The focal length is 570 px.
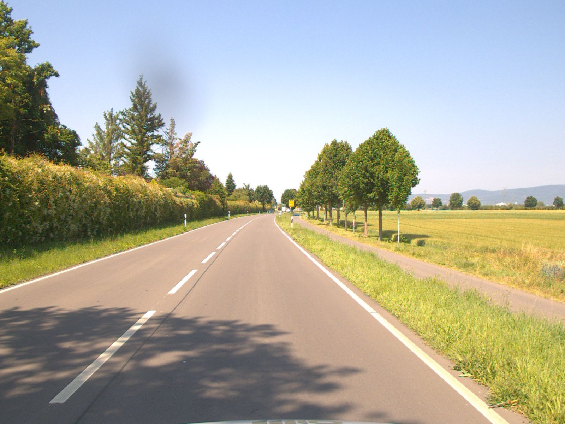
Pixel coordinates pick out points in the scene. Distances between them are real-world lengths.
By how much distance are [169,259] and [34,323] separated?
9.74 metres

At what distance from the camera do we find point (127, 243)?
910 inches

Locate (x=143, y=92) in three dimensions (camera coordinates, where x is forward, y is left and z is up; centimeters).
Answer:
(6921, 1702, 1392)

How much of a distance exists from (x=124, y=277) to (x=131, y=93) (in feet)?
200

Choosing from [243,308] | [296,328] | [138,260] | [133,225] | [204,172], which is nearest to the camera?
[296,328]

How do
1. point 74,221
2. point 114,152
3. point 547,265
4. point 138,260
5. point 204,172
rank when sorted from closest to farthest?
point 138,260
point 547,265
point 74,221
point 114,152
point 204,172

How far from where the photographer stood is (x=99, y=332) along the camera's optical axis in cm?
705

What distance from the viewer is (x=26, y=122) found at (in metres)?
30.0

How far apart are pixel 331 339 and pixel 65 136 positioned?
26862 mm

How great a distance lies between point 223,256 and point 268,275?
5476mm

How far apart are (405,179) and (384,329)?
33.5 meters

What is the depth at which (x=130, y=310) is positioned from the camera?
335 inches

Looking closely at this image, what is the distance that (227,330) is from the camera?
285 inches

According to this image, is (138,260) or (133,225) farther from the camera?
(133,225)

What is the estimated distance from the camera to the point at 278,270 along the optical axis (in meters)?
14.6

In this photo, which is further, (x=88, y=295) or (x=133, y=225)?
(x=133, y=225)

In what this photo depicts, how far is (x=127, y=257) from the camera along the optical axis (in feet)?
60.7

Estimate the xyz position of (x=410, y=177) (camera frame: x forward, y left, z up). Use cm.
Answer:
(4455, -992, 253)

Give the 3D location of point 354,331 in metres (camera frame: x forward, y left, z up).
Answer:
(7.35, -0.92, -1.46)

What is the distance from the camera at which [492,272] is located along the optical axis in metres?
19.9

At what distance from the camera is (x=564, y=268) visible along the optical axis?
56.0 ft

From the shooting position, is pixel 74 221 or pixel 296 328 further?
pixel 74 221

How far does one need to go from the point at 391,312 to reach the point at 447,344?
2.16 meters
